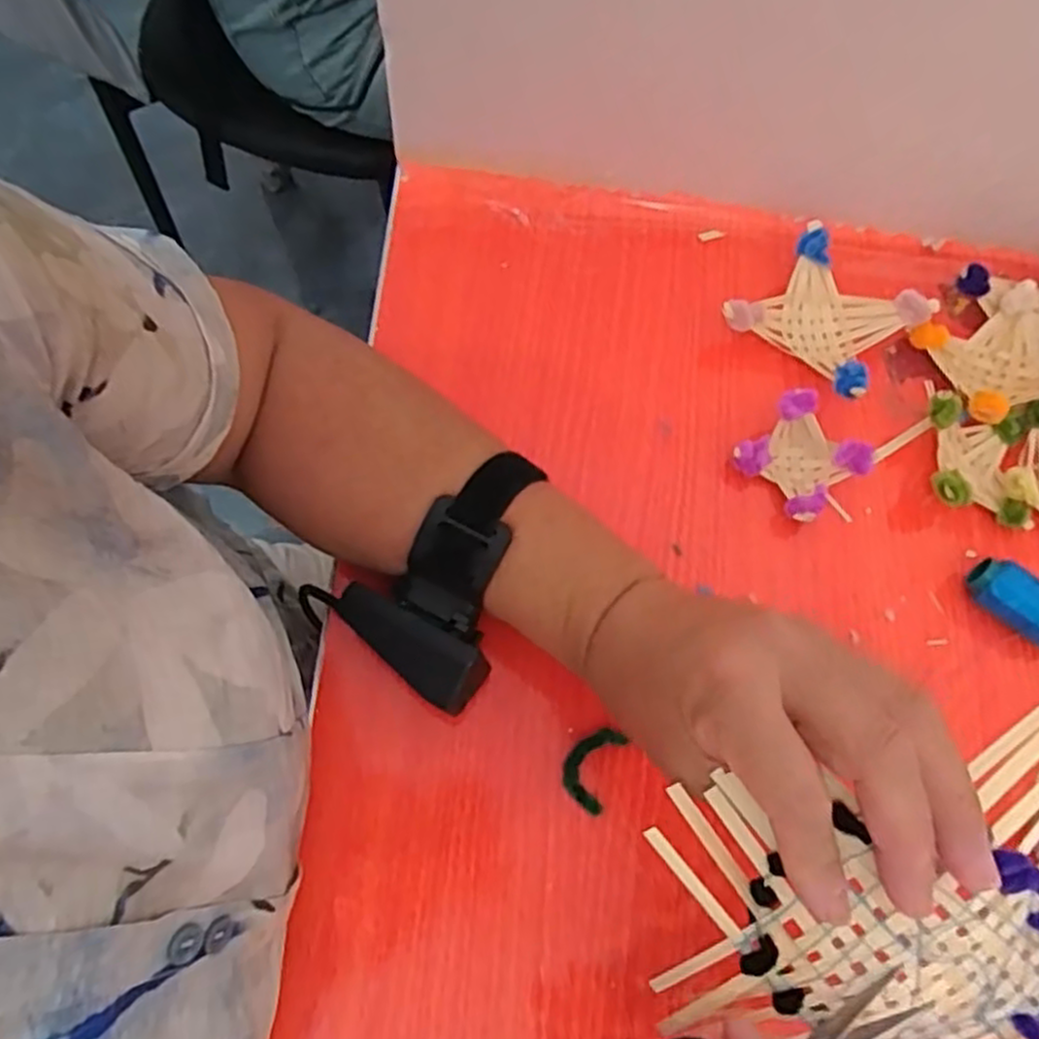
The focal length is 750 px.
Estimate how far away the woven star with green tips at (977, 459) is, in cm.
39.7
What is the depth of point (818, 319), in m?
0.402
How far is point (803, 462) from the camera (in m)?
0.374
